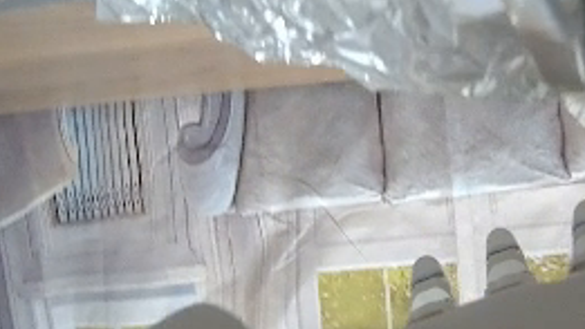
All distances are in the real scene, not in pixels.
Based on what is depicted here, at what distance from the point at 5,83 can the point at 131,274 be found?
0.234 meters

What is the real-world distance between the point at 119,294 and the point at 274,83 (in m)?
0.318

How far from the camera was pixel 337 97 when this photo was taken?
542 millimetres

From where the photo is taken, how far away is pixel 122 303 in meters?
0.687

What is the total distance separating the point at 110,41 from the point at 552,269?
0.396 metres

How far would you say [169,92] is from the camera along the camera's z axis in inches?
23.77

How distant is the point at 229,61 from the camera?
46.2cm

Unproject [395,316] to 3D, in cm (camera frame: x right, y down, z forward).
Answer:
(10.5, 14.2, 49.6)

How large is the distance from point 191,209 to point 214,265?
65mm

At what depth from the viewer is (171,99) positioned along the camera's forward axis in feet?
2.116

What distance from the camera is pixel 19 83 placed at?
0.564 meters

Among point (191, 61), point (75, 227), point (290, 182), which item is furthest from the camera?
point (75, 227)

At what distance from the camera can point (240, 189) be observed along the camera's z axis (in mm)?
603

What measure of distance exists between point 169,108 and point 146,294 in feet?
0.671

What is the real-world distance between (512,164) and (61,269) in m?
0.572

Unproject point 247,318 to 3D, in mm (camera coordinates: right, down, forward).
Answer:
(-42, 159, 596)

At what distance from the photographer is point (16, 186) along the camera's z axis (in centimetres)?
74.3

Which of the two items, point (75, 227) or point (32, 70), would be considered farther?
point (75, 227)

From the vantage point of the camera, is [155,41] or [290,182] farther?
[290,182]

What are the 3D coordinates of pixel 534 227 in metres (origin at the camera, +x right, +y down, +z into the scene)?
(0.223, 0.055, 0.423)

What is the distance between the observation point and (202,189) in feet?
2.061

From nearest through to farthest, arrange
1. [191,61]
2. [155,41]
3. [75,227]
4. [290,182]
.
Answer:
[155,41], [191,61], [290,182], [75,227]
